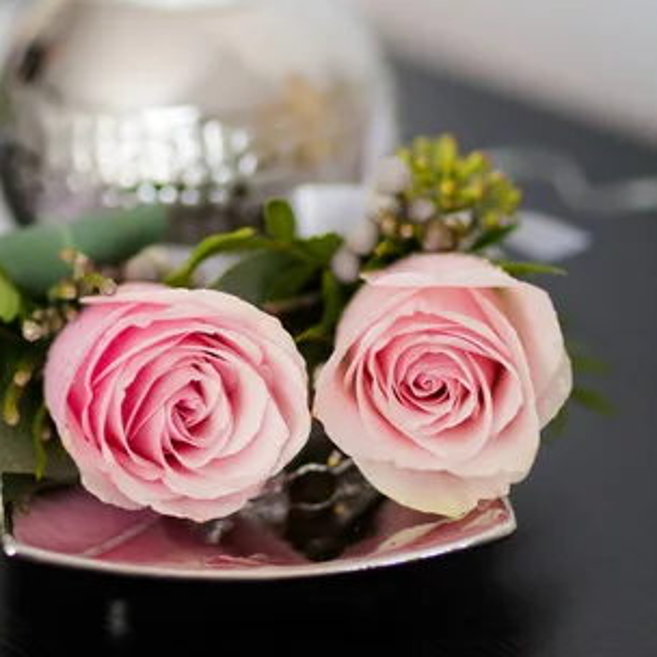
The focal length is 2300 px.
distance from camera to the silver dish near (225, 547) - 44.6 centimetres
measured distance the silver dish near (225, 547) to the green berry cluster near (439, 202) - 8.2 centimetres
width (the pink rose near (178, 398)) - 5.0 centimetres
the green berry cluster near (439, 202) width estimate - 3.0 centimetres
